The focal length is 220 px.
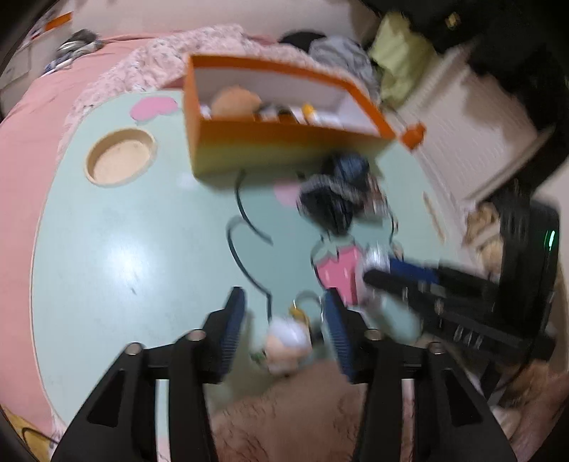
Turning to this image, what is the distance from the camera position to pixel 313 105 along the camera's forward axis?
0.29 m

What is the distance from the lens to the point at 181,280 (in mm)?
158

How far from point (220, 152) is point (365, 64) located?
3.698ft

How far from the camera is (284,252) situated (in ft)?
0.66

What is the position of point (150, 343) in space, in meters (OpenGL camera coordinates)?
(-0.100, -0.079, -0.129)

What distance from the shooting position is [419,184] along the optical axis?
1.206 feet

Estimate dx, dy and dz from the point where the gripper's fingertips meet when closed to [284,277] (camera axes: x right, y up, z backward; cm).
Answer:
(0.2, 0.1, -6.1)

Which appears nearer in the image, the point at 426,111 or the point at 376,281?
the point at 376,281

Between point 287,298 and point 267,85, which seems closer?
point 287,298

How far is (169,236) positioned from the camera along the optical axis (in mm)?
167

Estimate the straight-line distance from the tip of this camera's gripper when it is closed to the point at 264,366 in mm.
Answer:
74

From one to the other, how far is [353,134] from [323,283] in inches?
6.20

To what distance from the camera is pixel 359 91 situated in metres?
0.26

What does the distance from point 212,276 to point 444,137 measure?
35.47 inches

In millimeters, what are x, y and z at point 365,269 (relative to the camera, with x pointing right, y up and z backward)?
(75, -28, -187)

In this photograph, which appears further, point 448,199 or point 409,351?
point 448,199

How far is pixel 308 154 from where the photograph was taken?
0.745 feet

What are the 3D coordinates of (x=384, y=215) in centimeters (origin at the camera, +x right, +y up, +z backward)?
(14.1, 3.1, -28.0)

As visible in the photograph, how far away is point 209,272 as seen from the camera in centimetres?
16.9

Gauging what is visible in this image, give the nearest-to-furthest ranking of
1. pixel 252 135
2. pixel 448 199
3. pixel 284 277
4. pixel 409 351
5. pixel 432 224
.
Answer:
1. pixel 409 351
2. pixel 252 135
3. pixel 284 277
4. pixel 432 224
5. pixel 448 199

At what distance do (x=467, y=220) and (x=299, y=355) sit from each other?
762mm

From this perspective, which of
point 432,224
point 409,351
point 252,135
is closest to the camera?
point 409,351

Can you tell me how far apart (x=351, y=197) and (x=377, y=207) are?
5.8 centimetres

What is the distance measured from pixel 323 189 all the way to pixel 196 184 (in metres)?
0.12

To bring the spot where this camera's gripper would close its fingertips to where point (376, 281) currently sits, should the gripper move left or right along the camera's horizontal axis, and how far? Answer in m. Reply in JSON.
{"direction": "right", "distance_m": 0.076}

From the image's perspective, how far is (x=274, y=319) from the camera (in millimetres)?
173

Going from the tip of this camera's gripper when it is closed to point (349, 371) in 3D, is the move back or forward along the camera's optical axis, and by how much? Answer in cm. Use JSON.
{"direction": "back", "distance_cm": 6.4}
